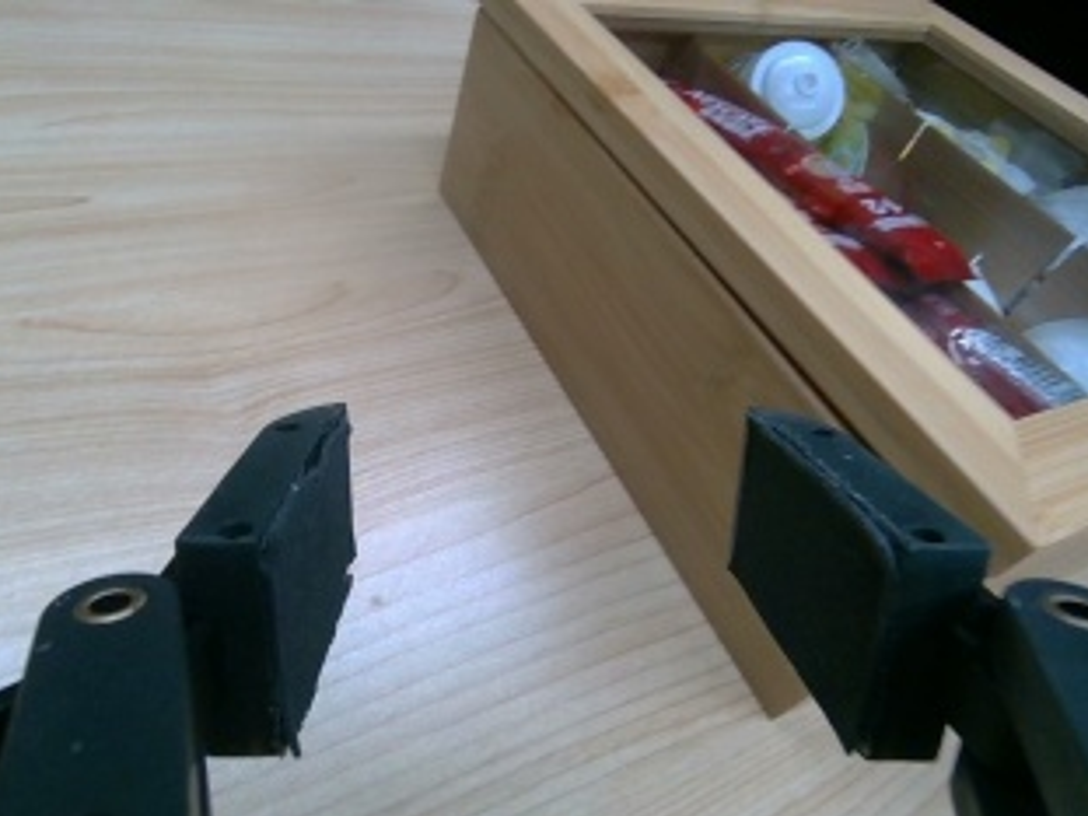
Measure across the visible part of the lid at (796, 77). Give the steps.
True span ~ 3.5 cm
Opposite edges: (769, 50), (836, 117)
Span in pixels = sqrt((836 - 769)**2 + (117 - 50)**2) = 95 px
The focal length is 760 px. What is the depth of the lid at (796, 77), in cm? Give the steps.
Depth = focal length * true span / span in pixels = 760 * 3.5 / 95 = 28.0 cm
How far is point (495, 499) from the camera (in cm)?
22.1
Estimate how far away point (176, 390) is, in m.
0.220
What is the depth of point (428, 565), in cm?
20.2
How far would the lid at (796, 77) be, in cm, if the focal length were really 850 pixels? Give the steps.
Depth = focal length * true span / span in pixels = 850 * 3.5 / 95 = 31.3 cm
